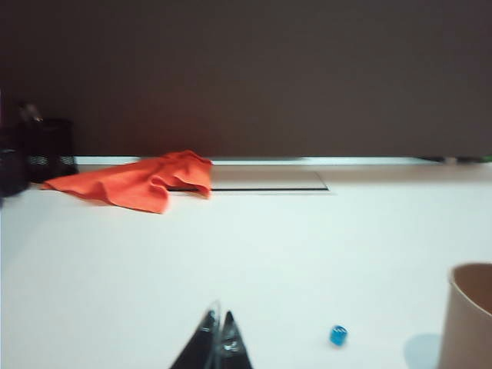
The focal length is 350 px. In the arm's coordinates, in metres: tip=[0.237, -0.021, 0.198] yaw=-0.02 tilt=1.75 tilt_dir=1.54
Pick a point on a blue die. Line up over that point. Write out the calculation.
Blue die: pixel (338, 335)
Where the gripper would land: below the image
Error right in the image ≈ 0.082 m
Error up in the image ≈ 0.173 m
Image right, in the arm's axes = (cos(yaw), sin(yaw)) = (cos(-0.02), sin(-0.02)) = (1.000, -0.020)
Image up, in the arm's axes = (-sin(yaw), cos(yaw)) = (0.020, 1.000)
Move = error right × image right + error up × image up = 0.082 × (1.000, -0.020) + 0.173 × (0.020, 1.000) = (0.085, 0.171) m
Target = tip + move = (0.237, -0.021) + (0.085, 0.171) = (0.322, 0.150) m
Distance to move = √(0.085² + 0.171²) = 0.191 m
Lined up to begin with (within 0.02 m)? 0.191 ≥ 0.02, so no
